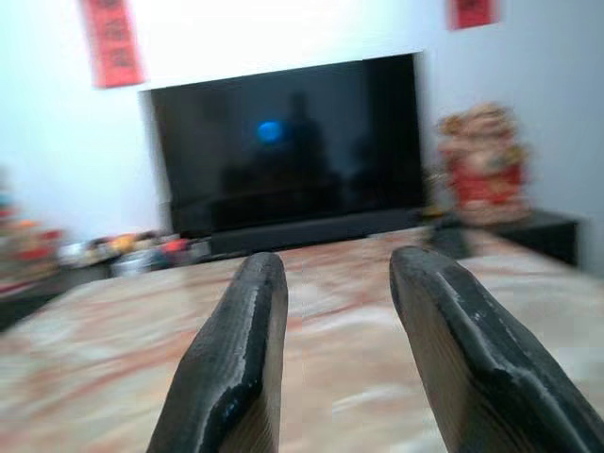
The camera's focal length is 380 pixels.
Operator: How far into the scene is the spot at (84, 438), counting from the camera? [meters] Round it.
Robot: It's roughly 0.34 m from the lens.
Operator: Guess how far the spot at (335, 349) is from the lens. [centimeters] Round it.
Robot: Roughly 42 cm from the viewpoint.
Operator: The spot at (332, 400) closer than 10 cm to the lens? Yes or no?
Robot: no
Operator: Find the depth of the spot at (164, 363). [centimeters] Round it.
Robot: It's roughly 45 cm from the lens.
